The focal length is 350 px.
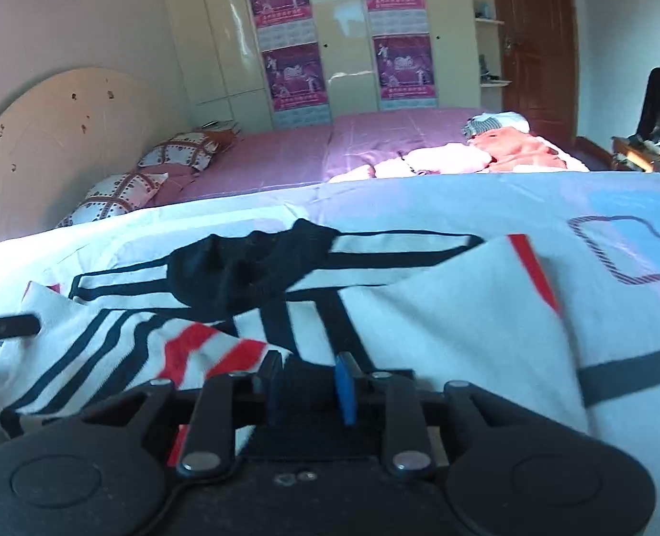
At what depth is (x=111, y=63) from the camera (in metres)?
1.425

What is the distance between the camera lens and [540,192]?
34.9 centimetres

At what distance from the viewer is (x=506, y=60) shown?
7.991ft

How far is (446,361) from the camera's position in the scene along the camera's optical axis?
0.191m

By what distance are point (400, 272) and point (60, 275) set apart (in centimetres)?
38.8

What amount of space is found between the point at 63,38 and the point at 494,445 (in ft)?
6.451

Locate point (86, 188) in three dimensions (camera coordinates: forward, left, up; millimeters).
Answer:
(1266, 1051, 354)

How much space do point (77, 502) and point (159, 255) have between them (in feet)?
1.094

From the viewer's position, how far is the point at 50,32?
3.156 ft

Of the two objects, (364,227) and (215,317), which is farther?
(364,227)

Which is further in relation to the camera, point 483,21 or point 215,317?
point 483,21

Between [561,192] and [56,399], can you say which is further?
[561,192]

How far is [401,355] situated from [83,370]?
0.708 ft

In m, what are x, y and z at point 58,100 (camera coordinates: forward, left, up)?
(1.049, 1.122, 0.718)

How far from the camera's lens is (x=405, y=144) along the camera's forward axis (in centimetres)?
127.6

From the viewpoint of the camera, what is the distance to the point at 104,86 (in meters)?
1.320

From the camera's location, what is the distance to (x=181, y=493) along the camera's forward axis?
0.155 feet

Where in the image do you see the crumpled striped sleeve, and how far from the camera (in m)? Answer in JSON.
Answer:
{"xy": [203, 338], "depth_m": 0.213}
